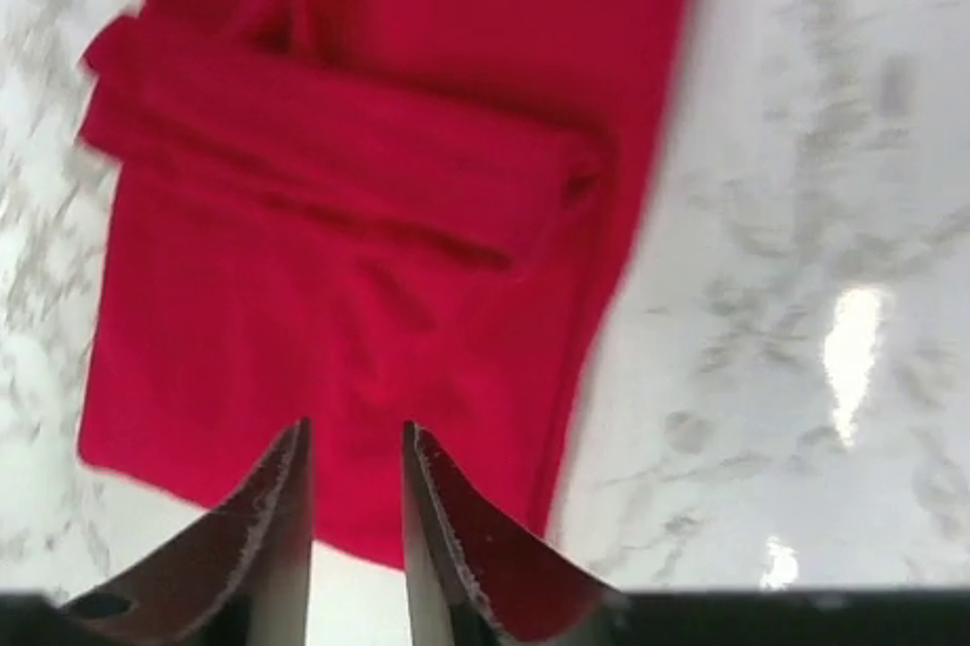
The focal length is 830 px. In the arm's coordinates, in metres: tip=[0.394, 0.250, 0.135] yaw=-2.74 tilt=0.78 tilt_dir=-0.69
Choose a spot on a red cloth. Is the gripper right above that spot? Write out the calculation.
Red cloth: pixel (377, 104)
Spot straight below the gripper: (514, 335)
Gap right in the picture ≈ -0.040 m
Gap up in the picture ≈ 0.069 m
Picture right, in the arm's axes = (cos(yaw), sin(yaw)) = (cos(-2.74), sin(-2.74)) = (-0.920, -0.391)
Picture up, in the arm's axes = (-sin(yaw), cos(yaw)) = (0.391, -0.920)
Move = gap right * picture right + gap up * picture up = -0.040 * (-0.920, -0.391) + 0.069 * (0.391, -0.920) = (0.064, -0.048) m
Goal = tip + move = (0.394, 0.250) + (0.064, -0.048) = (0.458, 0.202) m
Length of the move = sqrt(0.064^2 + (-0.048)^2) = 0.080 m
Lined up (within 0.02 m)? 0.080 >= 0.02, so no
